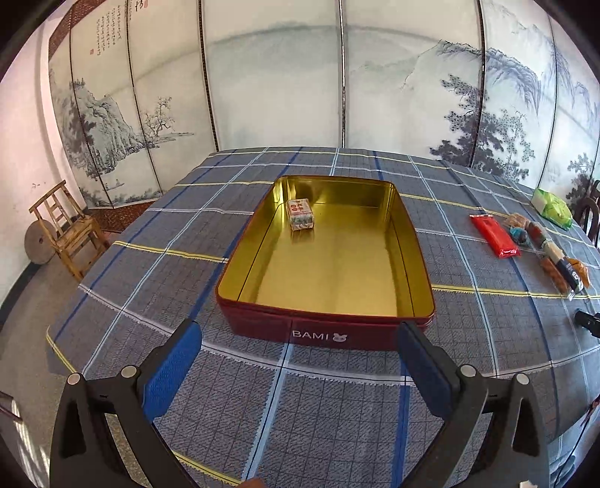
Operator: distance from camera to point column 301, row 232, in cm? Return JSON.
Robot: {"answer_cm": 31.0}
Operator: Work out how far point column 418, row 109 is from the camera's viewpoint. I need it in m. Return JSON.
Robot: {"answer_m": 0.583}
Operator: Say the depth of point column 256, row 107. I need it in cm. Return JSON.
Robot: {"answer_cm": 69.7}
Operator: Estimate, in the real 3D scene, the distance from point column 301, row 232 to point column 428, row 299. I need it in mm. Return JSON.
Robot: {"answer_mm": 189}
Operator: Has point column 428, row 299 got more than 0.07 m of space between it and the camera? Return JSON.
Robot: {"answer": true}
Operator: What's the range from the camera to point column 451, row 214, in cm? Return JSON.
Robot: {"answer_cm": 34.0}
